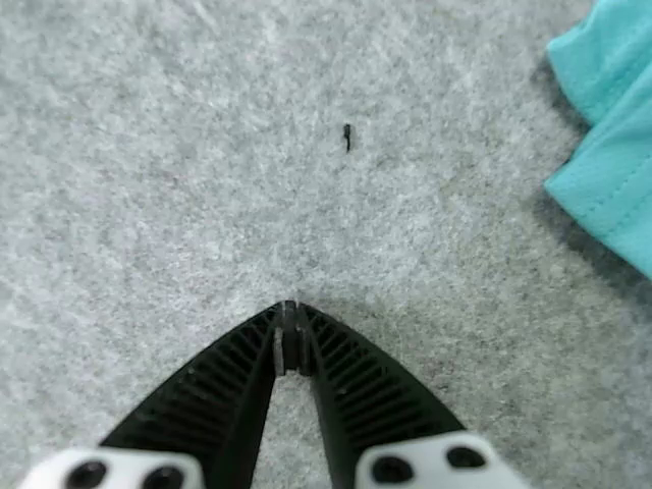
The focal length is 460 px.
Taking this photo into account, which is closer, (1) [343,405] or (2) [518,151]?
(1) [343,405]

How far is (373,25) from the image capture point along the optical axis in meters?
0.13

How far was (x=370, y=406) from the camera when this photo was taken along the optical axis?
0.297ft

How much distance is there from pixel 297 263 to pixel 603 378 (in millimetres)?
105

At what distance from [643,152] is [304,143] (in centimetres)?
9.4

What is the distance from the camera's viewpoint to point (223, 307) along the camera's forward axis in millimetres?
152

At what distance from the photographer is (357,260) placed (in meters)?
0.15

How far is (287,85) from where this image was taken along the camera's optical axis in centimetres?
13.9

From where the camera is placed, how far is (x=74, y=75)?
0.14m

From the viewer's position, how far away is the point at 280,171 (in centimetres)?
14.4

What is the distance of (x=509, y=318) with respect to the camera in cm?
14.8

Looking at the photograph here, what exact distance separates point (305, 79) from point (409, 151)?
0.04 metres

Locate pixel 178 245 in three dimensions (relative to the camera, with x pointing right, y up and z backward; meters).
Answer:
(-0.043, -0.002, -0.148)

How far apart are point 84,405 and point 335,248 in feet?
0.34

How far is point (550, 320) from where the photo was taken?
0.15 metres

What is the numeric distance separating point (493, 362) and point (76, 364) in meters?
0.14

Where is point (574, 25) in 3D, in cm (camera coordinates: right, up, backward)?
(7.3, 6.0, -13.0)

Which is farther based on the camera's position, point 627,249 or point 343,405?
point 627,249

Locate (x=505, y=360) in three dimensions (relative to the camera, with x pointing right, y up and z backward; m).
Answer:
(0.063, -0.039, -0.151)

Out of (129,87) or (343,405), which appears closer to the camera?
(343,405)

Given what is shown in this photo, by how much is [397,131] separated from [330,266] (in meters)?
0.05
